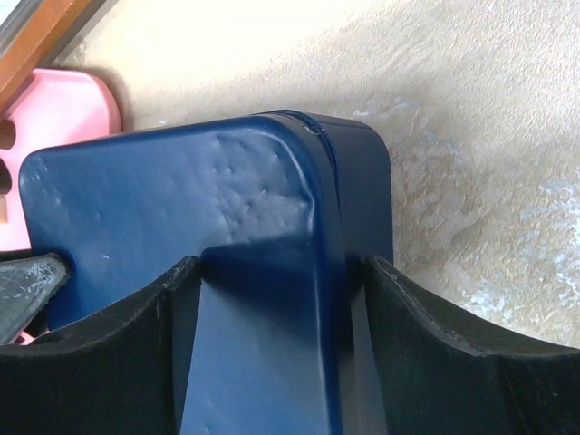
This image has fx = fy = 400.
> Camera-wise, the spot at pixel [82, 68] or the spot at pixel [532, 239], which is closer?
the spot at pixel [532, 239]
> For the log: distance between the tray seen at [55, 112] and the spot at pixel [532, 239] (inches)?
~12.6 in
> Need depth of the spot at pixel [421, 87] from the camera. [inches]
~6.2 in
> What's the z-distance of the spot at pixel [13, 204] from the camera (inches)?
~14.0 in
